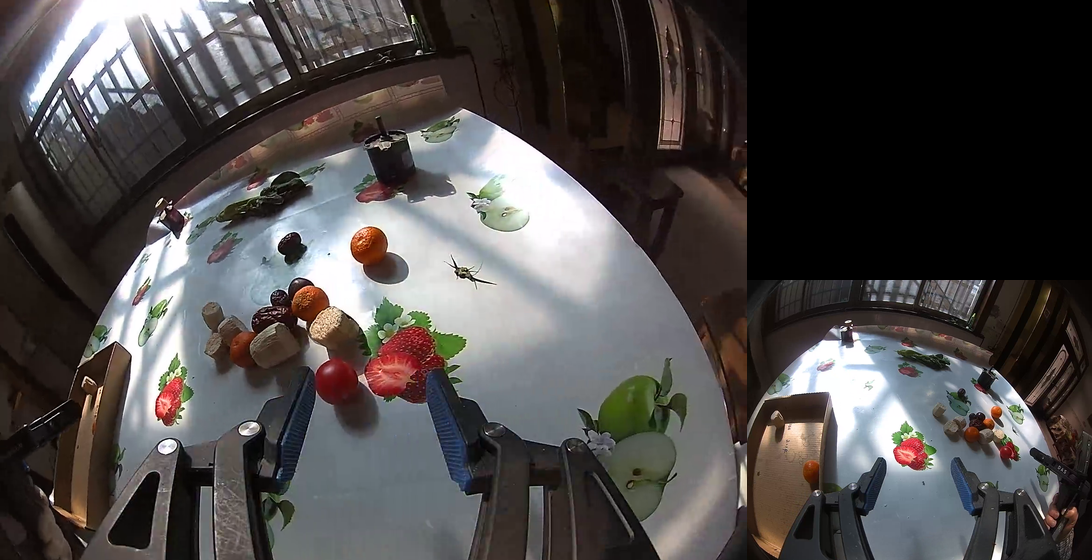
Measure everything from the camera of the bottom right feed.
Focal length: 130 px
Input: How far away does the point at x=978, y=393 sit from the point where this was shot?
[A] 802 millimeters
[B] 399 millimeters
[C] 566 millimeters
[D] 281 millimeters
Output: [B] 399 millimeters
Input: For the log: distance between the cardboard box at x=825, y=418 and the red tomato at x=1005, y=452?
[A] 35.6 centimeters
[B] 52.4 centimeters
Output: [A] 35.6 centimeters
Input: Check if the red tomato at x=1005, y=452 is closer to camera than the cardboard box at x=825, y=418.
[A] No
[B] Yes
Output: [A] No
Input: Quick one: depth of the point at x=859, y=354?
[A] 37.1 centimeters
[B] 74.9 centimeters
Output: [A] 37.1 centimeters
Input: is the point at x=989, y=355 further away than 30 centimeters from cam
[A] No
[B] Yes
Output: [B] Yes
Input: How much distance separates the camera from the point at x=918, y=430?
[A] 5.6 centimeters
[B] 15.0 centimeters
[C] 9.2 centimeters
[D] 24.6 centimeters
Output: [D] 24.6 centimeters
